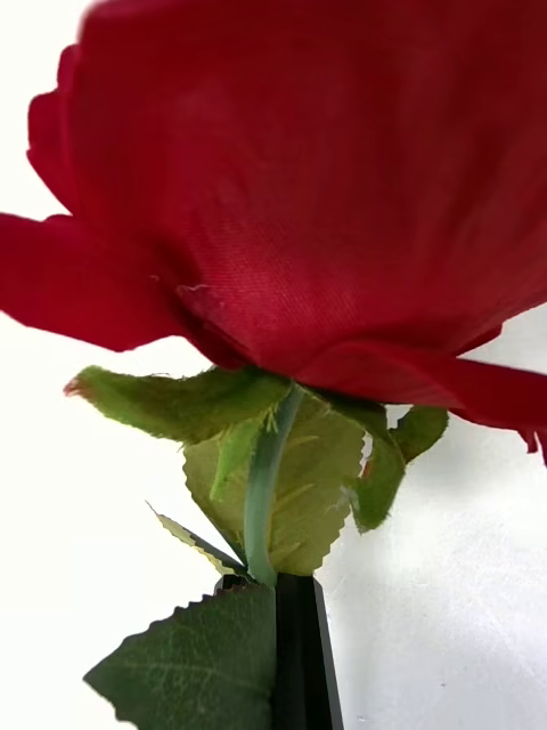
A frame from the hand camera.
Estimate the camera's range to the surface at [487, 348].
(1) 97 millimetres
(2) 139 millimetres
(2)

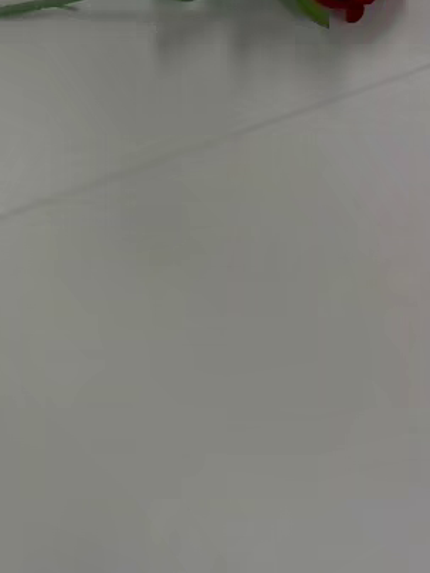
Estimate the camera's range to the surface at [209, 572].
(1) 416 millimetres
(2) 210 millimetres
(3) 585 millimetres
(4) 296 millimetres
(4)

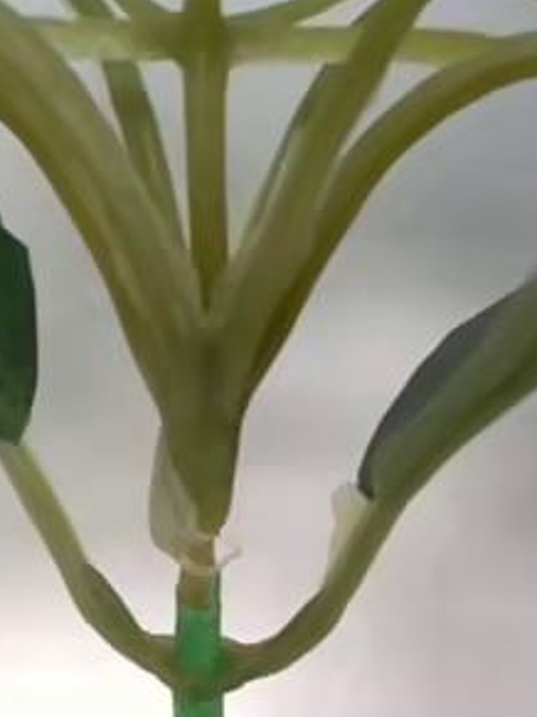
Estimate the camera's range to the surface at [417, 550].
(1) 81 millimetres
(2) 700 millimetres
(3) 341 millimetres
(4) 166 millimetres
(4)

